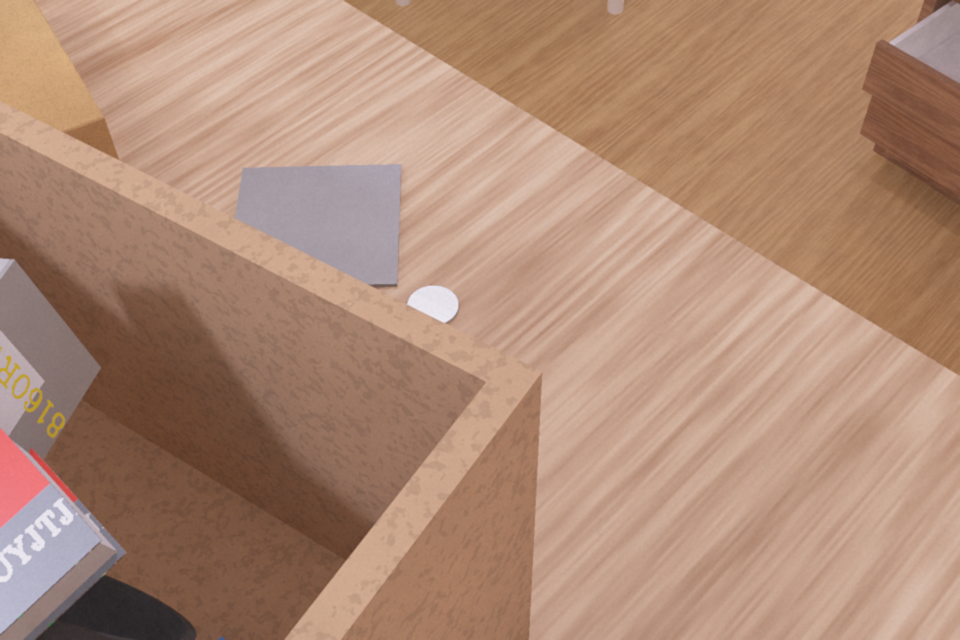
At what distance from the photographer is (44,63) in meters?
0.572

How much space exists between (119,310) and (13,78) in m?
0.227

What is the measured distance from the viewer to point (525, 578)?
14.83 inches

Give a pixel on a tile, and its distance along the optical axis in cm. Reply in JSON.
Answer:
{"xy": [330, 214], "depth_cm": 56.5}

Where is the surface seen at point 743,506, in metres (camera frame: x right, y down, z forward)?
(0.106, 0.075, 0.462)

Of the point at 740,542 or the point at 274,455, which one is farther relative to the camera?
the point at 740,542

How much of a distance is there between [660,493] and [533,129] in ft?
0.739

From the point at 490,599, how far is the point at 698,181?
148.3 cm

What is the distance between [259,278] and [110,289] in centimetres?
9.3

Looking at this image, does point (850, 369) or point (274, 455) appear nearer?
point (274, 455)

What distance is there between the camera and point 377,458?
0.363 meters

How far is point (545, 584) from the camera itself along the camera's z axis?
17.37 inches

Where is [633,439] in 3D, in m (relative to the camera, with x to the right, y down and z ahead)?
(0.065, 0.050, 0.482)

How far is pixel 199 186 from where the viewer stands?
582 millimetres

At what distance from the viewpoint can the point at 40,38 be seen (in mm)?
585

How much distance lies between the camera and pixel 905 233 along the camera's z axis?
168.8cm

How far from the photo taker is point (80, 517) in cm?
29.3

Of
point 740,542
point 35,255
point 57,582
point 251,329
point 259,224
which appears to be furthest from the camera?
point 259,224
